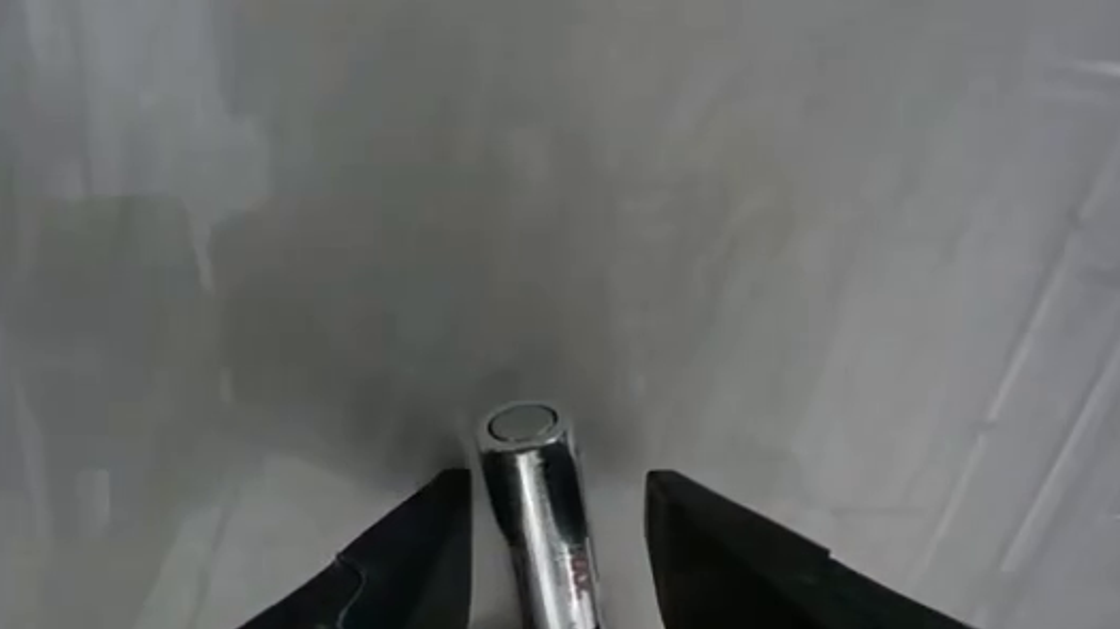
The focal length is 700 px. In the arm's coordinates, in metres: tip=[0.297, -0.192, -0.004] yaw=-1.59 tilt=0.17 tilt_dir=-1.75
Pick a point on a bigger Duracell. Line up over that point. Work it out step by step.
Bigger Duracell: at (530, 463)
Spot straight below the gripper: (557, 497)
Offset right in the image ~ -0.006 m
Offset up in the image ~ 0.011 m
Image right, in the arm's axes = (cos(yaw), sin(yaw)) = (cos(-1.59), sin(-1.59)) = (-0.019, -1.000)
Image up, in the arm's axes = (-sin(yaw), cos(yaw)) = (1.000, -0.019)
Move = offset right * image right + offset up * image up = -0.006 * (-0.019, -1.000) + 0.011 * (1.000, -0.019) = (0.011, 0.006) m
Goal = tip + move = (0.297, -0.192) + (0.011, 0.006) = (0.308, -0.186) m
Distance to move = sqrt(0.011**2 + 0.006**2) = 0.013 m
Already lined up (within 0.02 m)? 0.013 < 0.02, so yes
